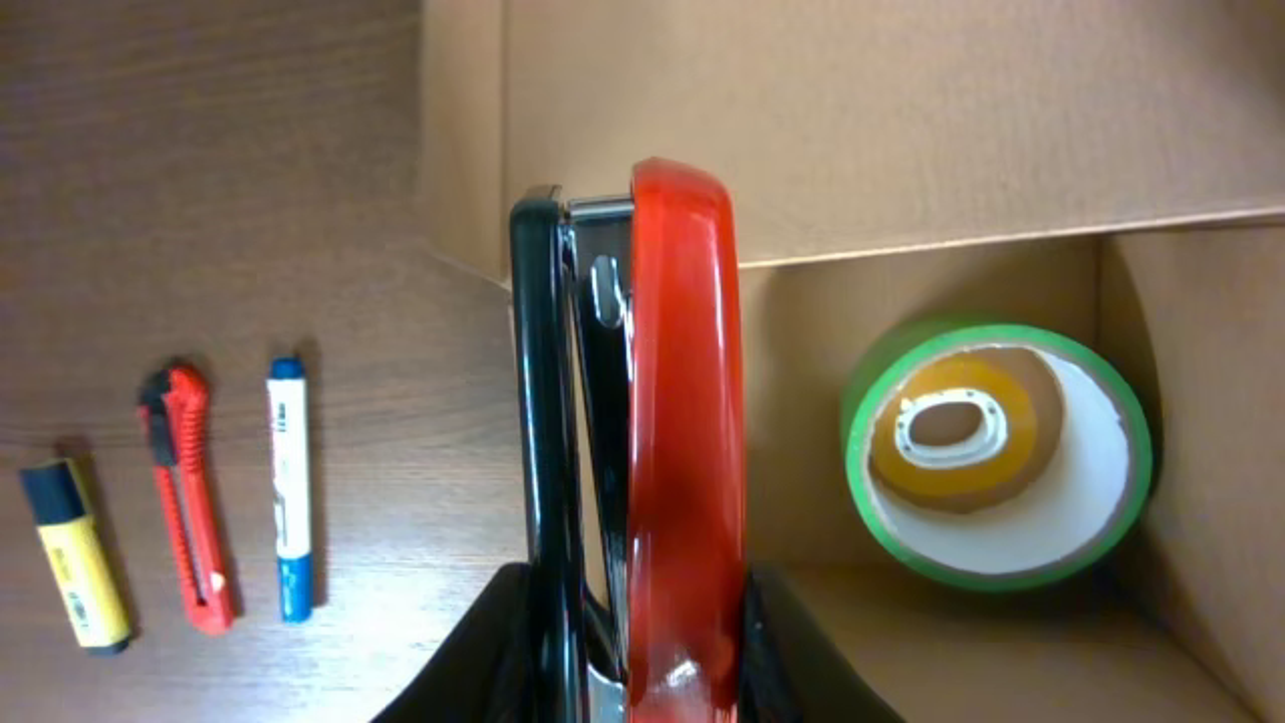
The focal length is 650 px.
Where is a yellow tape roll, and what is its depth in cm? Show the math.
Position in the image: (966, 489)
Edge pixels: (912, 500), (1000, 368)
Span in pixels = sqrt((1000 - 912)^2 + (500 - 368)^2) = 159 px
Real span: about 5.9 cm
Depth = focal length * real span / span in pixels = 650 * 5.9 / 159 = 24.1 cm
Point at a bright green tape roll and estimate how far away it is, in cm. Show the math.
Position in the image: (1073, 513)
Edge pixels: (985, 588), (1006, 326)
Span in pixels = sqrt((1006 - 985)^2 + (588 - 326)^2) = 263 px
Real span: about 8.8 cm
Depth = focal length * real span / span in pixels = 650 * 8.8 / 263 = 21.7 cm
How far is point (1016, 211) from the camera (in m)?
0.149
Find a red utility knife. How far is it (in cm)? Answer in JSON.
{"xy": [171, 394], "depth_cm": 32.8}
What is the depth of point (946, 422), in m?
0.256
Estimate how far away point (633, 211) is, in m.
0.077
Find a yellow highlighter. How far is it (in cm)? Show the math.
Position in the image: (51, 483)
Edge pixels: (45, 464), (110, 654)
Span in pixels = sqrt((110 - 45)^2 + (654 - 464)^2) = 201 px
Real span: about 11.4 cm
Depth = focal length * real span / span in pixels = 650 * 11.4 / 201 = 36.9 cm
